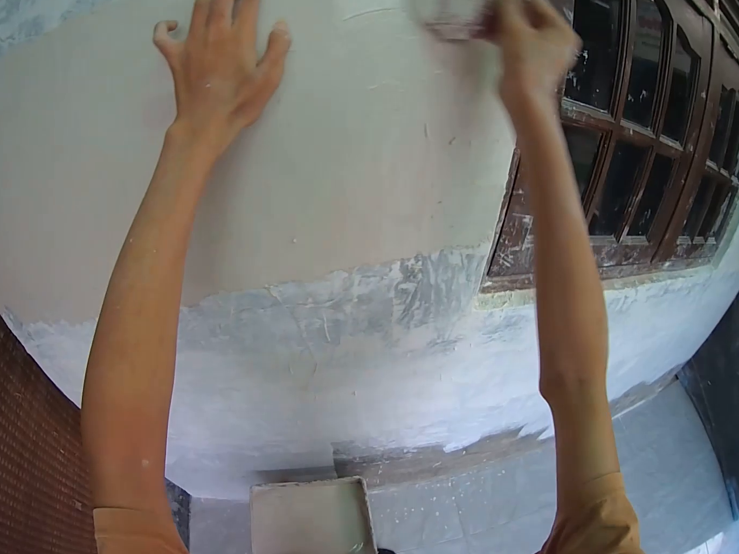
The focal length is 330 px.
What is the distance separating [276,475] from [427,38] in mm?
1203

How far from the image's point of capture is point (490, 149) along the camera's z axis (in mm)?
335

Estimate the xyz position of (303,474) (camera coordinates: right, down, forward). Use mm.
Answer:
(-214, 676, 966)

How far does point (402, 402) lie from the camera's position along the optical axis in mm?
674

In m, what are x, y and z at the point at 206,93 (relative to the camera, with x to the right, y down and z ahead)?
(-0.120, -0.137, 0.197)

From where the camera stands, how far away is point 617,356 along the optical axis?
31.64 inches

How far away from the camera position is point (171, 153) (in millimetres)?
192

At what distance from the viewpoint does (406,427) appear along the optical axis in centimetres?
77.5

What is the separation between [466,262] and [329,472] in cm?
87.6

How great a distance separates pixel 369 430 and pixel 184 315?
1.782 feet

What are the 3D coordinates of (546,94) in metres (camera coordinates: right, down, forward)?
(0.137, -0.136, 0.197)

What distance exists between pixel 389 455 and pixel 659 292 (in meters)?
0.92

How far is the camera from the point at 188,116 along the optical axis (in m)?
0.20

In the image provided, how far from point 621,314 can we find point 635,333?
0.633 ft

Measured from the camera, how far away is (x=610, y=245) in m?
0.52

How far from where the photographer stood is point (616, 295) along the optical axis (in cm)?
56.3

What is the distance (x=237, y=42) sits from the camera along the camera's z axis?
0.19 m
